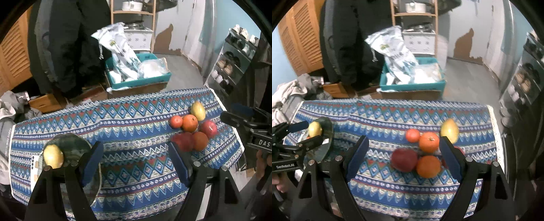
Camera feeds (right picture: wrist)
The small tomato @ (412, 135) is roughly 4.6 centimeters across.
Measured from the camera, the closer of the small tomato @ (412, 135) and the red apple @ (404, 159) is the red apple.
